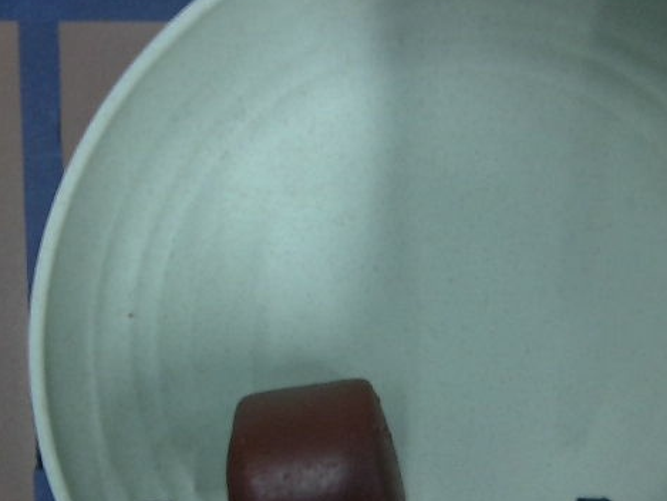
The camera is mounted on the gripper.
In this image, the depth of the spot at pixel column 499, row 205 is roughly one hundred sixty-three millimetres.
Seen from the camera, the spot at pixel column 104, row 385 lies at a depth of one hundred fifty-three millimetres.
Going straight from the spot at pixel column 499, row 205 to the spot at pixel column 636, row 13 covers fifty-one millimetres.
